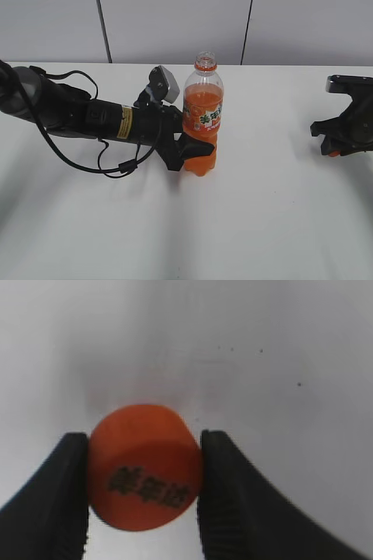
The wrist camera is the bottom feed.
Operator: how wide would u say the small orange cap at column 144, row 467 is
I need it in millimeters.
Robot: ~26 mm
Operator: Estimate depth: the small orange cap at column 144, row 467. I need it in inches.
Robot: ~4.1 in
